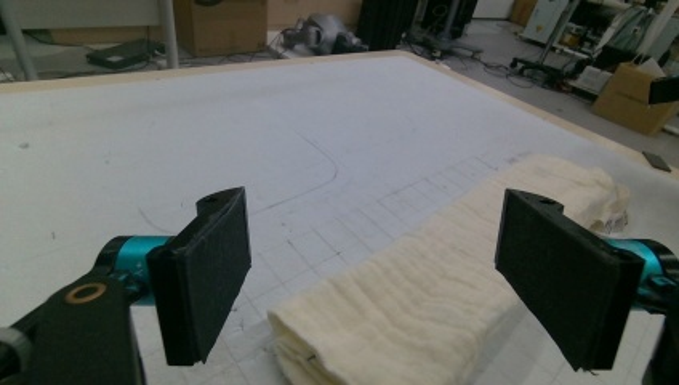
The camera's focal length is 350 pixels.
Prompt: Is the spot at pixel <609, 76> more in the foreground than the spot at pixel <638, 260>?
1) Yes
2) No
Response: 2

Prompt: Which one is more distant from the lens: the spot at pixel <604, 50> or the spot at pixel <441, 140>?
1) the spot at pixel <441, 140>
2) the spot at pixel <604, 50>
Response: 2

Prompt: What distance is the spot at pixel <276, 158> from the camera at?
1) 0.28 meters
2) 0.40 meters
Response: 1

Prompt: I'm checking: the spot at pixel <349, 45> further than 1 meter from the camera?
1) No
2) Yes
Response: 2

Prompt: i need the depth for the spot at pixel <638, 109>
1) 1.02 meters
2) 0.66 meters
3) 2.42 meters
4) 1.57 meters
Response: 3

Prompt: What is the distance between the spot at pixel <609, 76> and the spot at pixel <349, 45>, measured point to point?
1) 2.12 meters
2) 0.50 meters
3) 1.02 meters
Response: 1

